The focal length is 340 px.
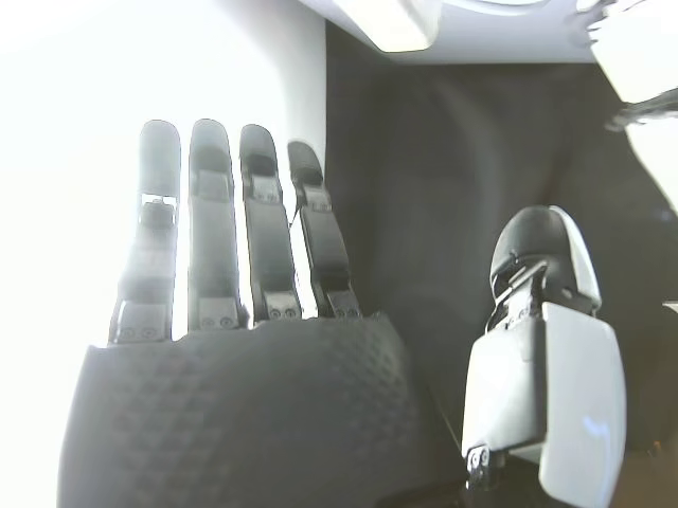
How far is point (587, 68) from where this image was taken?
543 millimetres

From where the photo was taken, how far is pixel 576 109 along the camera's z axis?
0.57m
